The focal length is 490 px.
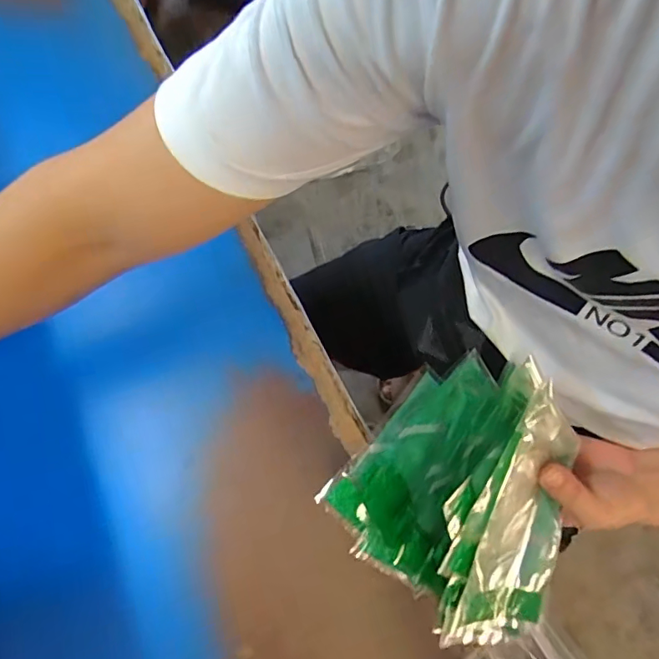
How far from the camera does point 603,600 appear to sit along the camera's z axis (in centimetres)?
99.5

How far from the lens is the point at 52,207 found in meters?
0.27

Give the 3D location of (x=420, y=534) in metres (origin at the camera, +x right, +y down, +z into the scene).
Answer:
(0.062, 0.138, 0.337)

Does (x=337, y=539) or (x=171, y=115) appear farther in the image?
(x=337, y=539)

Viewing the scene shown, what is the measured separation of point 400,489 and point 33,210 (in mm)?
289

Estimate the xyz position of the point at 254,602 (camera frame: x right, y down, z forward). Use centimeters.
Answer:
(-5.9, 21.6, 39.6)

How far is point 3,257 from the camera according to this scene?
11.02 inches

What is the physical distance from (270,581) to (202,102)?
0.35 m

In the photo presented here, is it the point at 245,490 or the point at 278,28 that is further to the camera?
the point at 245,490

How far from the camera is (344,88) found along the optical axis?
0.767 ft

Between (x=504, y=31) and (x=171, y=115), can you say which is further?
(x=171, y=115)

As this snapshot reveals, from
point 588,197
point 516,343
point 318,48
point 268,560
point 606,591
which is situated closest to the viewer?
point 318,48

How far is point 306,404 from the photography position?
432mm

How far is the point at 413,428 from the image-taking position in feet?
1.25

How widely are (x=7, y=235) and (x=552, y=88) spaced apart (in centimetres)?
28.7

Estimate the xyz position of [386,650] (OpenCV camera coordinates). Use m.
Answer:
(0.043, 0.245, 0.384)

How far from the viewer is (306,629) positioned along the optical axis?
0.39 m

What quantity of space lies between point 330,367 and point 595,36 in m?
0.32

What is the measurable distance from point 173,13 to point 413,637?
166.0 cm

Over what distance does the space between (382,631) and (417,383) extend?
0.19 metres

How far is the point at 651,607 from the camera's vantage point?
1.00 m

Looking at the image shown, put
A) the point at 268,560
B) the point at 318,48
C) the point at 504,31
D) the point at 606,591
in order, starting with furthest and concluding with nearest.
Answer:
the point at 606,591 → the point at 268,560 → the point at 318,48 → the point at 504,31

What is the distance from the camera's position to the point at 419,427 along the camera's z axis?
1.241ft
